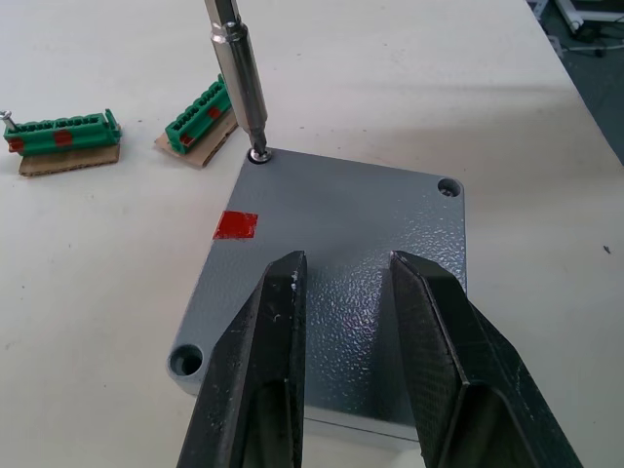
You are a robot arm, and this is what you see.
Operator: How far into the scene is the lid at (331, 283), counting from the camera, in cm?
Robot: 10.5 cm.
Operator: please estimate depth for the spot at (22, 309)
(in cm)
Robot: 14.4 cm.
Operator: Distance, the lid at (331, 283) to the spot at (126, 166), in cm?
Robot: 13.5 cm.
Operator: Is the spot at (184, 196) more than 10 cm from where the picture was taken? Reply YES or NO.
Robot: YES.
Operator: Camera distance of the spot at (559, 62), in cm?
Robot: 24.6 cm.
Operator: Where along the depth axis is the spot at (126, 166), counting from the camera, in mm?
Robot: 187 mm.
